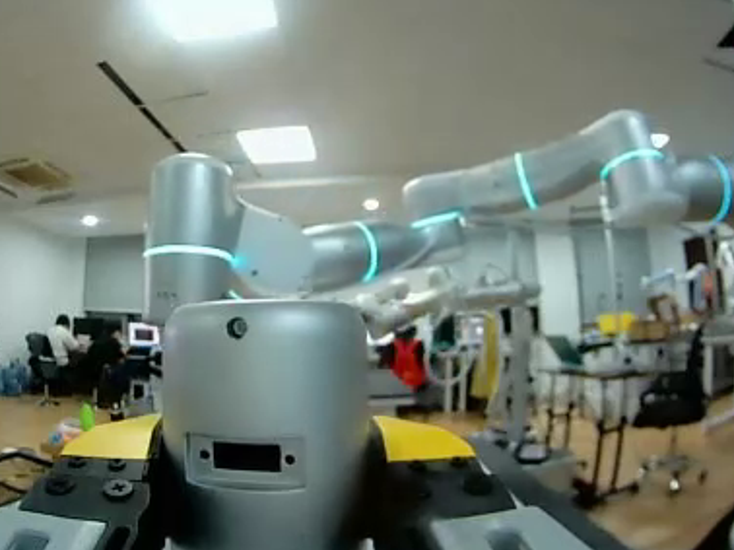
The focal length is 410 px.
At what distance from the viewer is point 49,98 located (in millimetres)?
2107

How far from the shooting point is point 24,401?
335.5 cm

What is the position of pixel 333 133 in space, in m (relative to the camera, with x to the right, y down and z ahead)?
(-0.257, -1.180, 3.291)

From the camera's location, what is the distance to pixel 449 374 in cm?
476.3

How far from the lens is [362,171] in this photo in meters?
4.13

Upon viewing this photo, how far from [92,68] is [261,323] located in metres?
2.87

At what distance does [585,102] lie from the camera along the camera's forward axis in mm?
2844

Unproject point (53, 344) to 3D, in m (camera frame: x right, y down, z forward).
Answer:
(-3.866, 0.987, 4.034)

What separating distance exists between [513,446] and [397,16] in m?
2.47

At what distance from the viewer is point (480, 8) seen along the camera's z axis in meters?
1.93

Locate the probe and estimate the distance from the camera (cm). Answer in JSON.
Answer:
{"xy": [270, 482], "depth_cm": 7.6}

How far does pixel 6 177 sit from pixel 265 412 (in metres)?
5.02

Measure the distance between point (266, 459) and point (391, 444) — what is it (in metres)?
0.03

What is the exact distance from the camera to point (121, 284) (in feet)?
16.02

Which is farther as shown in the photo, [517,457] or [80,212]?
[80,212]

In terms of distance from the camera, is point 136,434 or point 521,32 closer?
point 136,434

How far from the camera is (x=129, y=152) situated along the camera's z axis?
315.8cm

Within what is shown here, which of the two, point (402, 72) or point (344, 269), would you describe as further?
point (402, 72)
